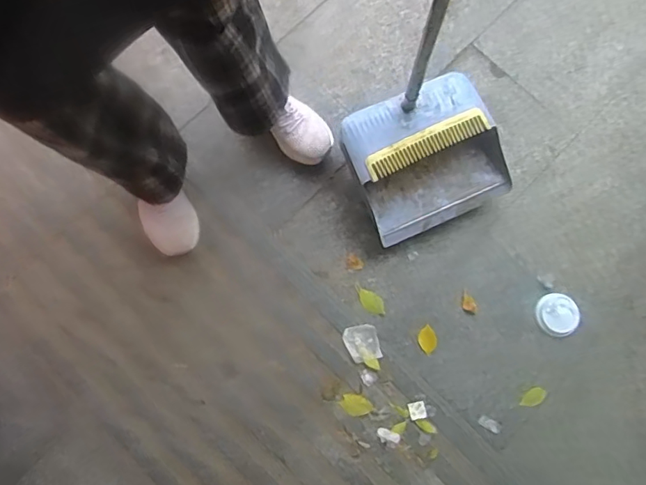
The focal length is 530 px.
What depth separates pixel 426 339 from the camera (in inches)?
41.17

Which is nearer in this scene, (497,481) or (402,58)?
(497,481)

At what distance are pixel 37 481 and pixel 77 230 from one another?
0.488 m

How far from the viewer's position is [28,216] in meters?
1.117

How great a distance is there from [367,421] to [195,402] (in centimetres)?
33.7

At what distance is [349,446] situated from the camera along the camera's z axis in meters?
1.022

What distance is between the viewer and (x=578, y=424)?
3.450 feet

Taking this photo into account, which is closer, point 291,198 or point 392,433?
point 392,433

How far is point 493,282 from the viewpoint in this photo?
3.596 ft

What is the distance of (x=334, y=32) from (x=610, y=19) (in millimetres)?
635

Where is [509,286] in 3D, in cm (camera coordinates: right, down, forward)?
(38.3, 9.1, 109.9)

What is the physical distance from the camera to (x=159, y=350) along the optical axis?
105.9 cm

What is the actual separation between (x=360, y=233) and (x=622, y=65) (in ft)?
2.341

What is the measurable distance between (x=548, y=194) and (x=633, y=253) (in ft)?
0.683

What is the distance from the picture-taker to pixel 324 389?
40.87 inches

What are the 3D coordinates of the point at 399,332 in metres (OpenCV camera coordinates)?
(0.153, 0.180, 1.062)

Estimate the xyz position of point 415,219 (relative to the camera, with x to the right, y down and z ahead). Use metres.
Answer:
(0.182, -0.045, 1.052)

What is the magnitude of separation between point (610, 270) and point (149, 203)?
947 mm

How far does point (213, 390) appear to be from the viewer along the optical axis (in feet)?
3.406

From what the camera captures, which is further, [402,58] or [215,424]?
[402,58]

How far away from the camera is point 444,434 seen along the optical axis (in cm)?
102.8
